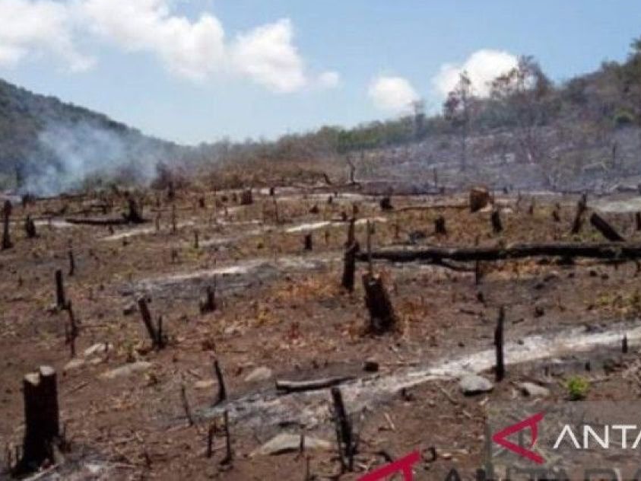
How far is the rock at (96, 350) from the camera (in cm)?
1006.2
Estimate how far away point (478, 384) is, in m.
6.883
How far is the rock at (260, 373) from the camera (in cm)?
818.0
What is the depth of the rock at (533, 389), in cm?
664.8
